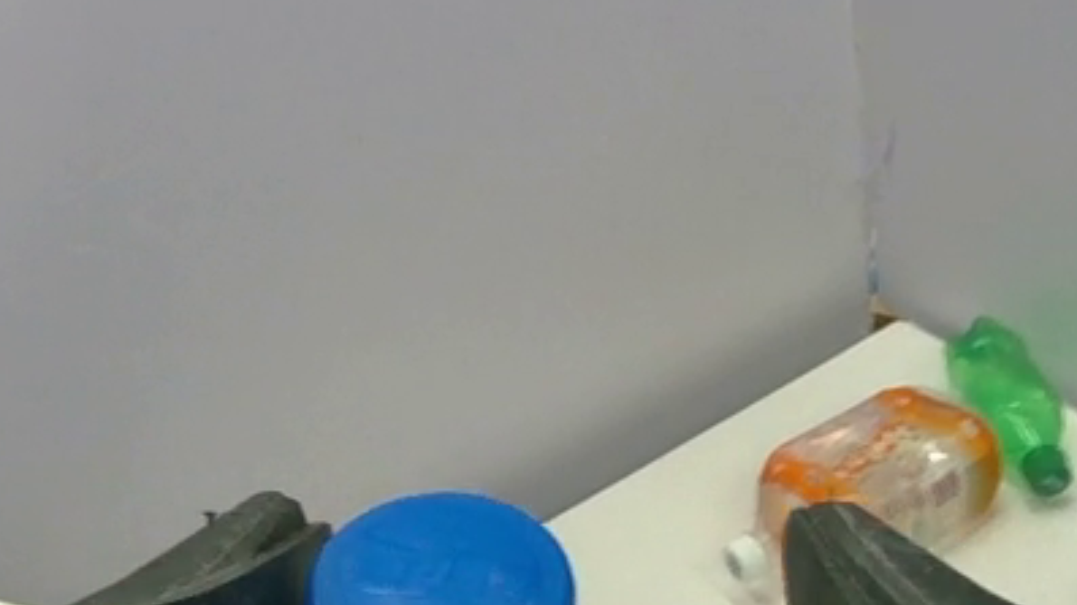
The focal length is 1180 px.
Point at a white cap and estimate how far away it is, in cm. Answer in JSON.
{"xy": [750, 552], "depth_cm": 80.1}
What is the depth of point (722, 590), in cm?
80.2
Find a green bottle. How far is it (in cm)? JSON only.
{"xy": [1005, 389], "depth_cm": 83.8}
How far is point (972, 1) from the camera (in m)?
0.788
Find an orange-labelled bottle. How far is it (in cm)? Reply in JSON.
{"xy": [902, 457], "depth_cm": 77.1}
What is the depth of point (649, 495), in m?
0.892
